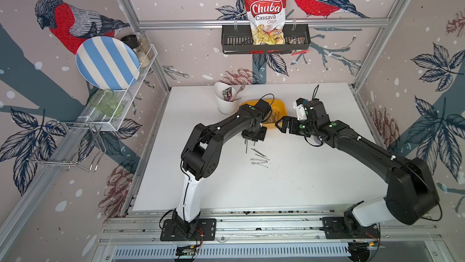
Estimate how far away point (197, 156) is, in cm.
54.6
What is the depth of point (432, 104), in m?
0.76
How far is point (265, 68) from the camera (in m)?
1.21
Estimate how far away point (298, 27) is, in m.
0.94
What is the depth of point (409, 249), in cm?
70.2
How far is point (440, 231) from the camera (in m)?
0.74
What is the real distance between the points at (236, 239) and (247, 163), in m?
0.29
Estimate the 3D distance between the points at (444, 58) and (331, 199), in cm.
67.0
